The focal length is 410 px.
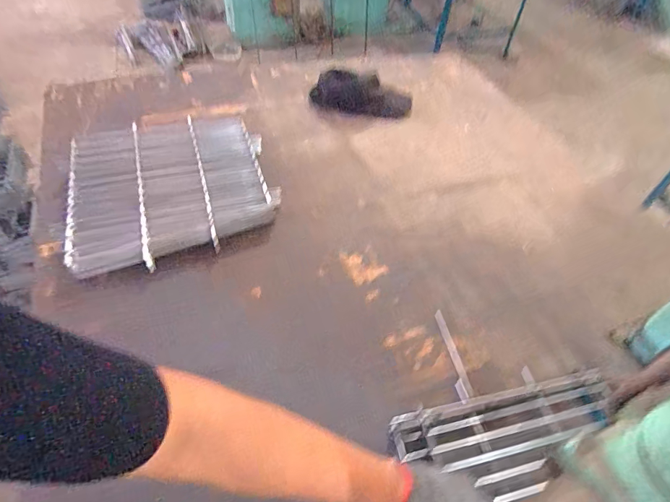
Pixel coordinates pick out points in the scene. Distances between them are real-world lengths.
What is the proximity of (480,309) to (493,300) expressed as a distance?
0.033 meters

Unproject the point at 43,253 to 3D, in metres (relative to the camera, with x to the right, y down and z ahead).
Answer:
(-0.511, 0.005, 0.737)

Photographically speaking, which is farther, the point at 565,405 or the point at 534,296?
the point at 534,296

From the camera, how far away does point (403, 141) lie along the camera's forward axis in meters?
1.030

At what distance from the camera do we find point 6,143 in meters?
1.225

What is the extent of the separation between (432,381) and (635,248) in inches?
22.85

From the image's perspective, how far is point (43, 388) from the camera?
268 mm

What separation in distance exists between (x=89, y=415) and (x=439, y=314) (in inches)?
20.90

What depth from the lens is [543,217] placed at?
2.897 ft

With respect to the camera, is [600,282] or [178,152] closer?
[600,282]

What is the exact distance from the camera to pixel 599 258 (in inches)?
32.53

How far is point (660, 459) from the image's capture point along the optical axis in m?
0.276

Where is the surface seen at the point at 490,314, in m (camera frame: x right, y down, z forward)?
(0.273, 0.112, 0.701)

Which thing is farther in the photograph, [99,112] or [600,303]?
[99,112]

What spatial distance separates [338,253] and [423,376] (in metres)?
0.278

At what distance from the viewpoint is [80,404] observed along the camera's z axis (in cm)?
28.2

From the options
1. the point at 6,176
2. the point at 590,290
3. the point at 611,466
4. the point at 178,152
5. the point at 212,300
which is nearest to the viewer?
the point at 611,466

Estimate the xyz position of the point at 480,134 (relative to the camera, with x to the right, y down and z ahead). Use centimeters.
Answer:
(38.3, -30.4, 106.8)

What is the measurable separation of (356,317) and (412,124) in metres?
0.599

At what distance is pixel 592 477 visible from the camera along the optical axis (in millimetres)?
328

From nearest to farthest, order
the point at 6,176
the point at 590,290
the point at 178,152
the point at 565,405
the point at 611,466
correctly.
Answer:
the point at 611,466, the point at 565,405, the point at 590,290, the point at 178,152, the point at 6,176

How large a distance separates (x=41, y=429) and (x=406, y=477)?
1.177 feet

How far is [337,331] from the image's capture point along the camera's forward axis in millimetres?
676
